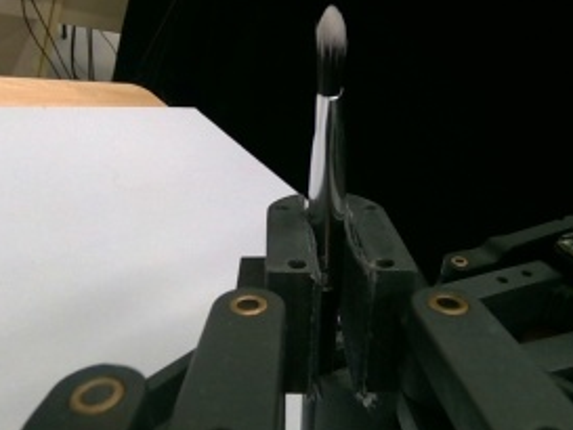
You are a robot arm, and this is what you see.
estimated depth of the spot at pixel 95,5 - 150.6 centimetres
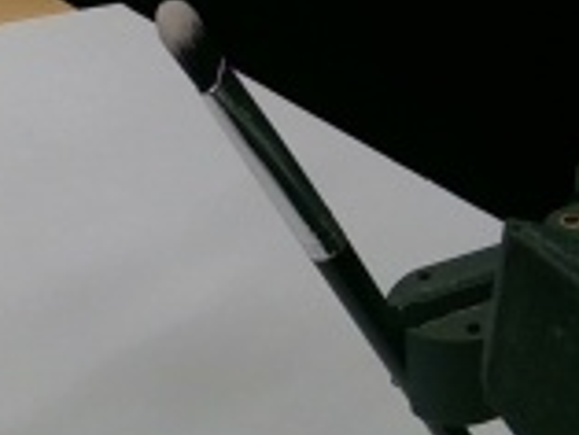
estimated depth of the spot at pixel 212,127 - 49.6 centimetres
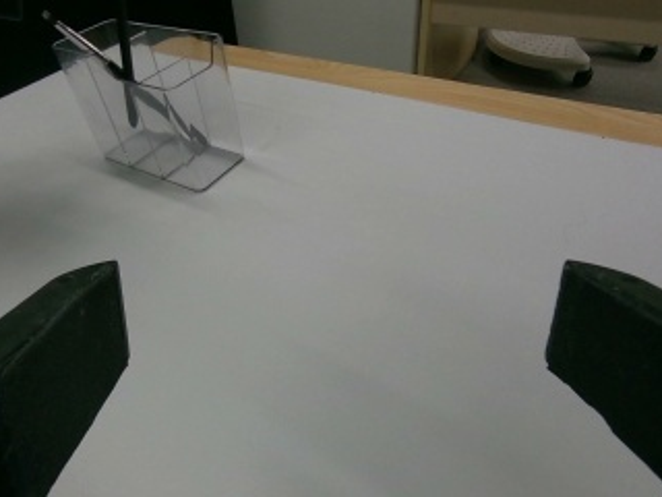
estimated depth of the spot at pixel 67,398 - 6.9 centimetres
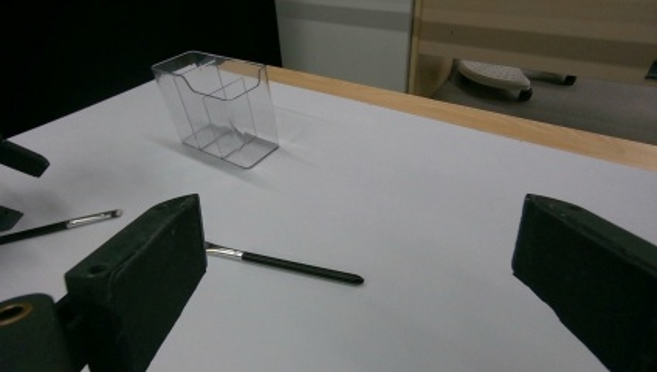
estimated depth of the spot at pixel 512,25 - 121.3 centimetres
